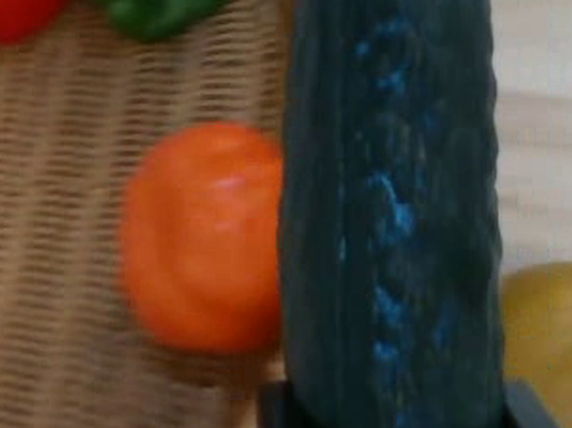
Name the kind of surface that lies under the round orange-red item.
A woven, wicker-like surface.

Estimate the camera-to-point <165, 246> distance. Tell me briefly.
393 mm or so.

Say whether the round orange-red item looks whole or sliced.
It looks whole.

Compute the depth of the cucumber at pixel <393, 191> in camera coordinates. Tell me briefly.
Close to 160 mm.

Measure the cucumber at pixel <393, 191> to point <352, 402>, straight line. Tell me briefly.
My estimate is 30 mm.

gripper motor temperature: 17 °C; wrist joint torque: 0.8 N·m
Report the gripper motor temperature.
The gripper motor temperature is 17 °C.

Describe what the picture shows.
A dark green cucumber fills the middle of the view, with a blurry orange-red tomato on a tan woven surface to its left and a rounded yellow item to its right.

